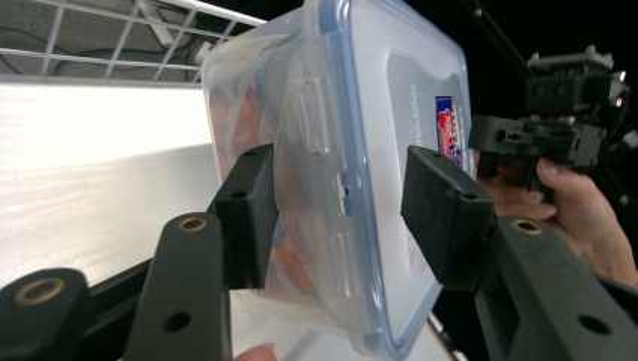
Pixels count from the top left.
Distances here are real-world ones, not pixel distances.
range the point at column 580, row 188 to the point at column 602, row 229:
3.1 in.
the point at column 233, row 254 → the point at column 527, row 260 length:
2.6 in.
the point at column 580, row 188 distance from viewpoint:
9.8 in.
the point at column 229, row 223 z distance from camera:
3.2 in.
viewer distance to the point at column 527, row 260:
2.4 in.
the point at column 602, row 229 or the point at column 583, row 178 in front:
The point at column 583, row 178.
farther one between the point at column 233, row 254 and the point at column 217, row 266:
The point at column 233, row 254.
